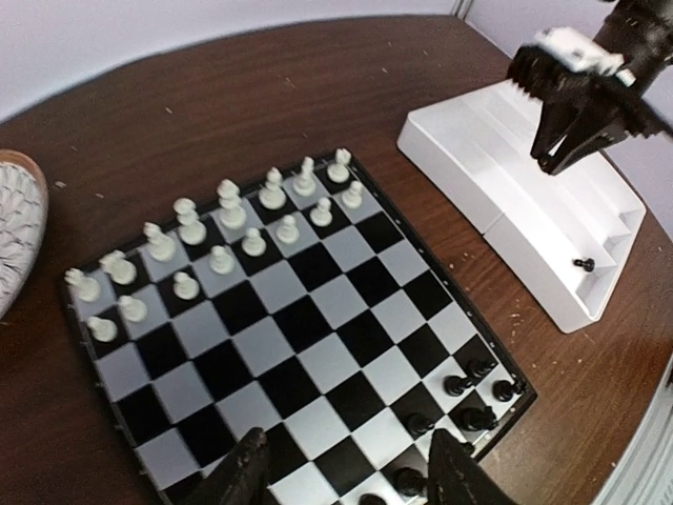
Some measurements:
- depth of the surface at (514, 418) (centimeters): 23.7
- depth of the surface at (463, 403) (centimeters): 23.5
- depth of the surface at (349, 16) (centimeters): 50.3
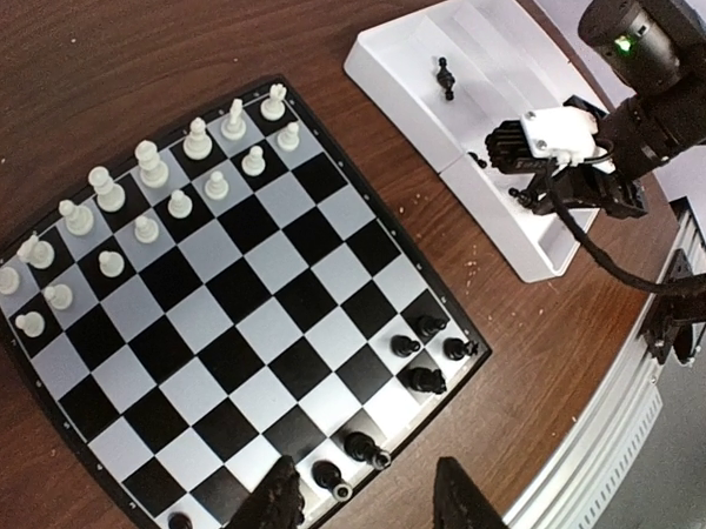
- depth of the surface at (90, 203) (centimeters): 22.3
- depth of the surface at (322, 221) (centimeters): 27.5
- depth of the surface at (154, 435) (centimeters): 20.9
